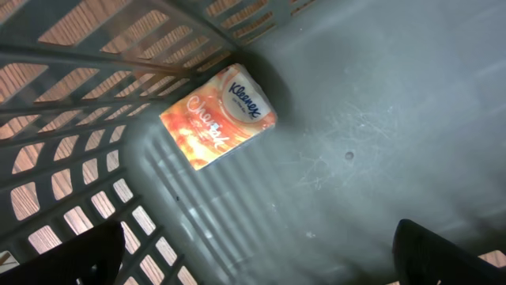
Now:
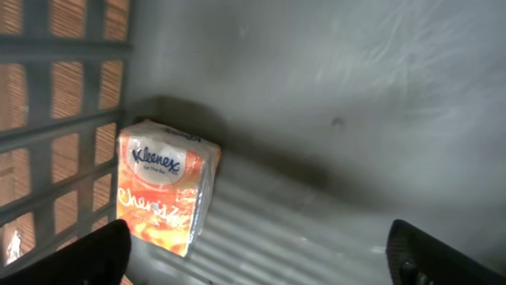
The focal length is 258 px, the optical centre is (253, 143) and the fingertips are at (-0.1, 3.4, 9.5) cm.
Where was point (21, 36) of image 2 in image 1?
out of view
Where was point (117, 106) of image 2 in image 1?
[242, 45]
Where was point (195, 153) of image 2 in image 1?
[273, 115]
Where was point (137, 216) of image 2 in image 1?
[191, 123]
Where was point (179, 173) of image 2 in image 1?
[254, 120]
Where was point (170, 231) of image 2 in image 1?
[207, 148]
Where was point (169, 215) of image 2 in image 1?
[218, 138]
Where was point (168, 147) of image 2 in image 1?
[261, 99]
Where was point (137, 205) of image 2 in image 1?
[201, 117]
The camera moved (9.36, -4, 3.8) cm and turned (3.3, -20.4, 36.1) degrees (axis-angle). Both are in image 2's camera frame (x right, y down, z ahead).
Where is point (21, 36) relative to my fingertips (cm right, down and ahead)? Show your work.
Match in image 1: out of view, so can't triangulate
Estimated depth ≈ 9.1 cm
Right of the camera ≈ -8.3 cm
Down from the camera ≈ -3.8 cm
From the fingertips = (right, down, depth) - fingertips = (-8.3, -3.8, 9.1) - (-0.1, 3.4, 9.5) = (-8.2, -7.2, -0.4) cm
Between the fingers? no
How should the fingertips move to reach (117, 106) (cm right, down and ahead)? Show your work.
Match in image 1: (242, 45)
Lens distortion: small
Without the rotation = (242, 45) rotated by (-3.3, 20.4, -36.1) degrees = (277, 57)
Disparity in x = 277 - 117 = 160 px
Pixels from centre = 277 - 253 = 24 px
Depth = (focal length × move right - pixels from centre × move ahead) / disparity = (258 × 9.36 - 24 × 3.8) / 160 = (2414.88 - 91.2) / 160 = 2323.68 / 160 = 14.5 cm
Right of the camera = (x - centre x) × depth / focal length = (117 - 253) × 14.5 / 258 = -7.6 cm
Down from the camera = (y - centre y) × depth / focal length = (106 - 143) × 14.5 / 258 = -2.1 cm
From the fingertips = (right, down, depth) - fingertips = (-7.6, -2.1, 14.5) - (-0.1, 3.4, 9.5) = (-7.5, -5.5, 5.0) cm
Between the fingers? no
